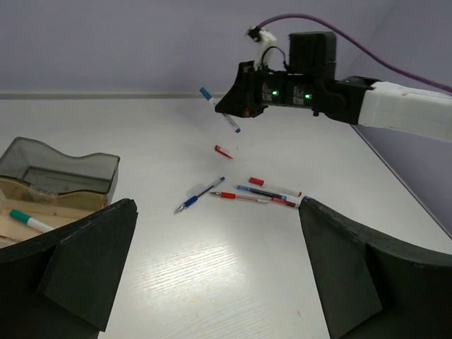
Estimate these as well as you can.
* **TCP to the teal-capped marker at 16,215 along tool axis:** 0.13 meters
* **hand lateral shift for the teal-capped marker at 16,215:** Left by 0.31 meters
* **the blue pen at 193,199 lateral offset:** Left by 0.06 meters
